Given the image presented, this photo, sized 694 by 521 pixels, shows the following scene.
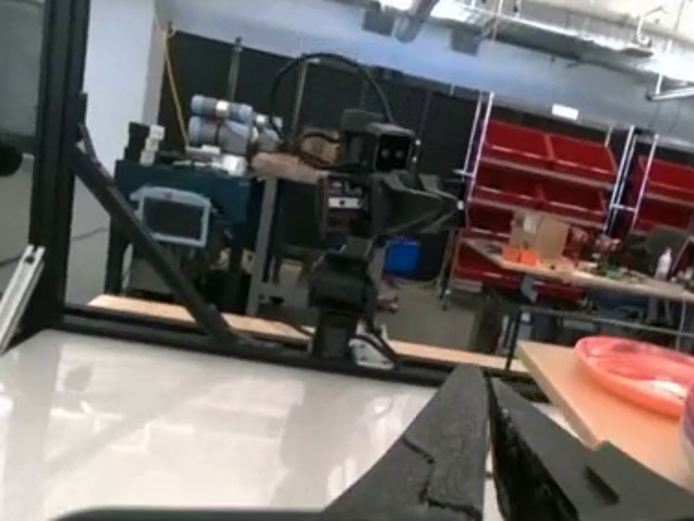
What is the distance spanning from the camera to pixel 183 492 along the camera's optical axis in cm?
48.1

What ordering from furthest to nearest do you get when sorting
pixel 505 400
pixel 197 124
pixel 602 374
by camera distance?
1. pixel 197 124
2. pixel 602 374
3. pixel 505 400

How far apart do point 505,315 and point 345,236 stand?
8.013ft

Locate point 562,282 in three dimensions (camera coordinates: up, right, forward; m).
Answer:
(-0.115, 1.124, 2.986)

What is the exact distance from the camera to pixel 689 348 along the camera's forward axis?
3401mm

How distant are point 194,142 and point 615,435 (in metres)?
2.60

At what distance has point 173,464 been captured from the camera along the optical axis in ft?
1.69

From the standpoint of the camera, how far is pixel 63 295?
2.515 feet

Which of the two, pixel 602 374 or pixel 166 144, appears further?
pixel 166 144

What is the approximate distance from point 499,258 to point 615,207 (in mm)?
1561

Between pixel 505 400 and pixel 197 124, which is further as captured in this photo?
pixel 197 124

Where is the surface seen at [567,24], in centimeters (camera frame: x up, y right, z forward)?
(178.3, 167.5, 438.8)

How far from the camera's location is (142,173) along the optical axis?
104.03 inches

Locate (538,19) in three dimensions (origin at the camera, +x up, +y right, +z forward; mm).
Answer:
(1818, 1449, 4402)

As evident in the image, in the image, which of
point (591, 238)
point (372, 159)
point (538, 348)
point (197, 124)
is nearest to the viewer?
point (538, 348)

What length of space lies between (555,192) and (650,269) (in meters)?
0.95

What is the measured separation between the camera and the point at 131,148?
8.939 feet

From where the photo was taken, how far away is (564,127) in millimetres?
4113

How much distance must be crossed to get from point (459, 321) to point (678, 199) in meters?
1.91

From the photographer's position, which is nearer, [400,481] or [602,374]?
[400,481]

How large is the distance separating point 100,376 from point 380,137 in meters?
0.39

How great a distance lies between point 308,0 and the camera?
4629 mm

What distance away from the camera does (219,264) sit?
2.95m
